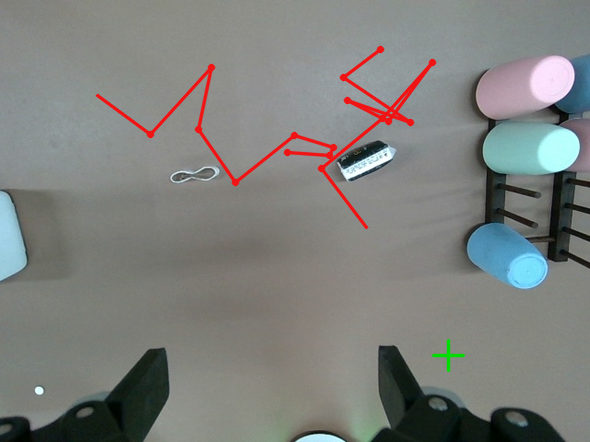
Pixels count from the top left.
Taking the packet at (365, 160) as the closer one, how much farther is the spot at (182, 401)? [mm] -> Roughly 160 mm.
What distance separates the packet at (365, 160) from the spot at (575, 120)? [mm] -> Roughly 305 mm.
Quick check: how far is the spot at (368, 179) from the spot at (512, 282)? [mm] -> Roughly 247 mm.
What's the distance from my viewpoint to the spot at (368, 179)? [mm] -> Roughly 564 mm.
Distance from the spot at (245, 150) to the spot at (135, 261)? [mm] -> Roughly 273 mm.
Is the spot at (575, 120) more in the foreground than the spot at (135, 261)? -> Yep.
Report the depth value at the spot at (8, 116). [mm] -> Roughly 550 mm.
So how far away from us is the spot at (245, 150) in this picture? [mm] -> Roughly 557 mm.
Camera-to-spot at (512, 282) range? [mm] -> Roughly 474 mm.
